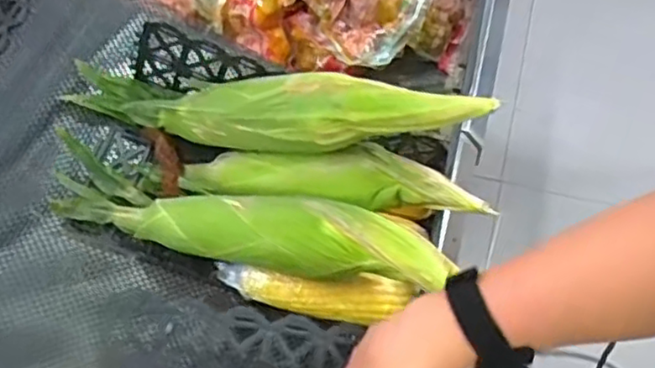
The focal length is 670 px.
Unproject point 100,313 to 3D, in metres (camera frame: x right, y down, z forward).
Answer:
(-0.229, 0.131, 0.670)

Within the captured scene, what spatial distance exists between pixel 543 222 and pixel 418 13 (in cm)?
96.9

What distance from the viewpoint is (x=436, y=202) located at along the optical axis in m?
0.684

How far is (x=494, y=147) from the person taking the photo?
1.712 meters

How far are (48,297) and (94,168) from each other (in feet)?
0.465

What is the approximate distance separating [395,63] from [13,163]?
53.3 cm

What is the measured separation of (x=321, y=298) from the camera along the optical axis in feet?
2.310

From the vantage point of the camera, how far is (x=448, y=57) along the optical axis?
964 mm

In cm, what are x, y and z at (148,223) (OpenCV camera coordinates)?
(-18.8, 4.2, 69.8)

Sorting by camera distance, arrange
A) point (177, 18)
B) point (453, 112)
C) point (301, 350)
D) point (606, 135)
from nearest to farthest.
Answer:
1. point (301, 350)
2. point (453, 112)
3. point (177, 18)
4. point (606, 135)

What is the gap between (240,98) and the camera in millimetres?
693

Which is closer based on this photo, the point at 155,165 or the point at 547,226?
the point at 155,165

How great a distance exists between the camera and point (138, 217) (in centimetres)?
70.0

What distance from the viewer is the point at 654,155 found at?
7.191ft

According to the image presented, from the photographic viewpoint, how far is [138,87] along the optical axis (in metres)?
0.777

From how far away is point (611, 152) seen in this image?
2194 millimetres

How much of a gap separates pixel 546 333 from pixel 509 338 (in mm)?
23

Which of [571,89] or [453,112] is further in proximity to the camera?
[571,89]

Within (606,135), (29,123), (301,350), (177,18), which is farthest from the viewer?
(606,135)

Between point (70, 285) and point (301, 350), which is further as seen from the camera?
point (70, 285)

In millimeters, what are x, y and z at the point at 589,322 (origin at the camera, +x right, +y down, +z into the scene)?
(160, 85, 408)

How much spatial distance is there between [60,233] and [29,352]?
0.405 feet

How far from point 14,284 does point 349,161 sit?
1.173ft
